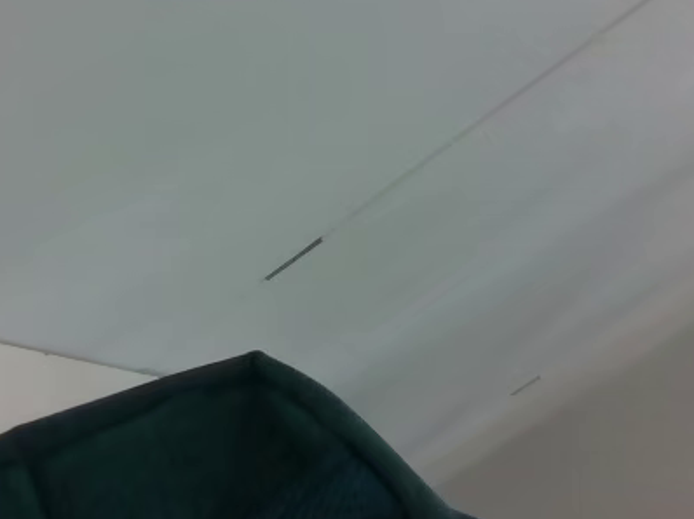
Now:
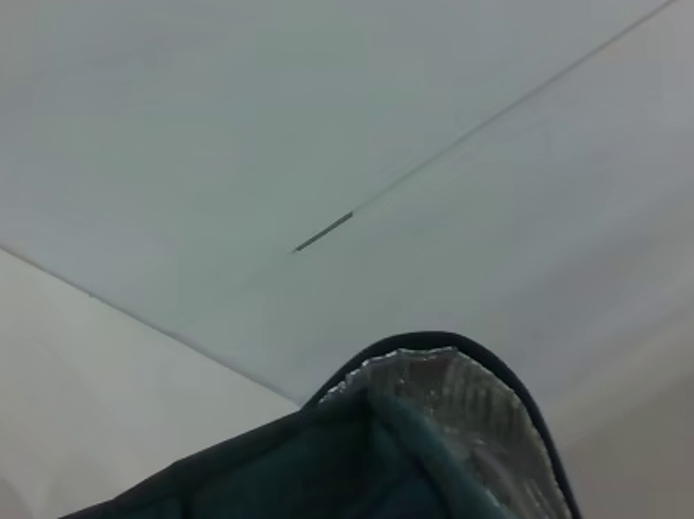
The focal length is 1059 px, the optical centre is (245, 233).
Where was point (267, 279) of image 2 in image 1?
[240, 308]
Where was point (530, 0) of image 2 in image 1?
[494, 22]
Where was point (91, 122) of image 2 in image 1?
[15, 207]
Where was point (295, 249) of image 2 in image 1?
[266, 279]
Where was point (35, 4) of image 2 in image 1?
out of view
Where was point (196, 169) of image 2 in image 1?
[142, 229]
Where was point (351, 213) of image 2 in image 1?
[322, 239]
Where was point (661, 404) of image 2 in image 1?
[679, 343]
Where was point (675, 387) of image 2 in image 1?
[693, 325]
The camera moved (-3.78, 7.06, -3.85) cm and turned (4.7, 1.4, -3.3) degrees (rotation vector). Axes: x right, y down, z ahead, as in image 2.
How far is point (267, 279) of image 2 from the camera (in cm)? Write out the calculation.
Match in image 1: (240, 308)
Lens distortion: small
Without the rotation = (240, 308) rotated by (-4.7, -1.4, 3.3) degrees = (207, 395)
Disparity in y = 395 - 279 = 116 px
Pixels from centre = 395 - 233 = 162 px
Depth = (focal length × move down - pixels from centre × move ahead) / disparity = (1059 × 7.06 - 162 × (-3.85)) / 116 = (7476.54 - (-623.7)) / 116 = 8100.24 / 116 = 69.8 cm
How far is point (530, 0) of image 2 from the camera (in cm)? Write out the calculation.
Match in image 1: (494, 22)
Lens distortion: small
Without the rotation = (494, 22) rotated by (-4.7, -1.4, 3.3) degrees = (473, 126)
Disparity in y = 126 - 0 = 126 px
Pixels from centre = 126 - 233 = -107 px
Depth = (focal length × move down - pixels from centre × move ahead) / disparity = (1059 × 7.06 - (-107) × (-3.85)) / 126 = (7476.54 - 411.95) / 126 = 7064.59 / 126 = 56.1 cm
